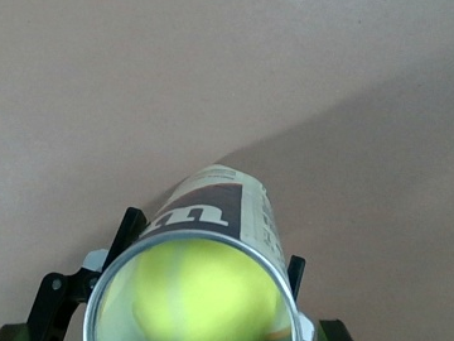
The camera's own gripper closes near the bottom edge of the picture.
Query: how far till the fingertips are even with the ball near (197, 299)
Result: ~2.3 centimeters.
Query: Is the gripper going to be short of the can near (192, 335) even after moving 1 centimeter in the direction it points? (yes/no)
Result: Yes.
